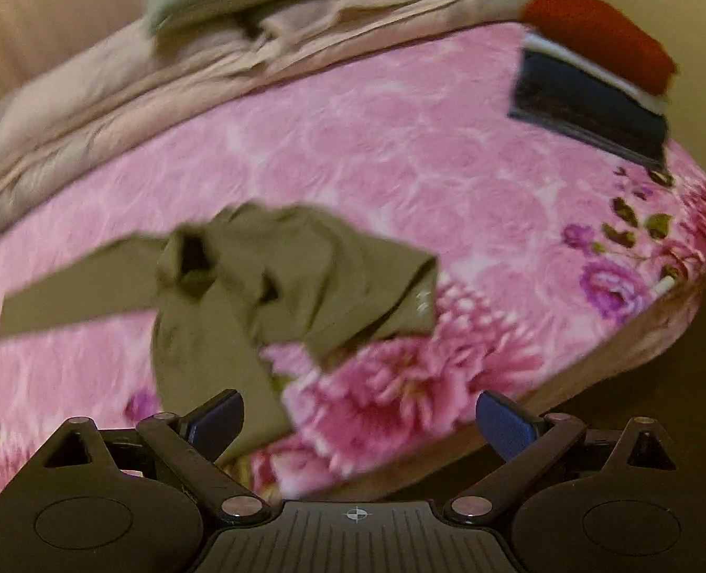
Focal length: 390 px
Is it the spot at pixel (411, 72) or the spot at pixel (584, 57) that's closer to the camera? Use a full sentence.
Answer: From the camera's viewpoint, the closer of the spot at pixel (411, 72) and the spot at pixel (584, 57) is the spot at pixel (584, 57).
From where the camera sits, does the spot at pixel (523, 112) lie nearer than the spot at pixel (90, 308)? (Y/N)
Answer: N
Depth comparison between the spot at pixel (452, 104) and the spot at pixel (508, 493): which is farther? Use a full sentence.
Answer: Of the spot at pixel (452, 104) and the spot at pixel (508, 493), the more distant from the viewpoint is the spot at pixel (452, 104).
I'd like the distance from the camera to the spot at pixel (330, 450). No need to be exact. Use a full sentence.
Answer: The camera is separated from the spot at pixel (330, 450) by 15 inches.
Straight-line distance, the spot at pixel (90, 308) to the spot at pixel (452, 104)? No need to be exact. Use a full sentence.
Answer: The real-world distance between the spot at pixel (90, 308) and the spot at pixel (452, 104) is approximately 29 inches.
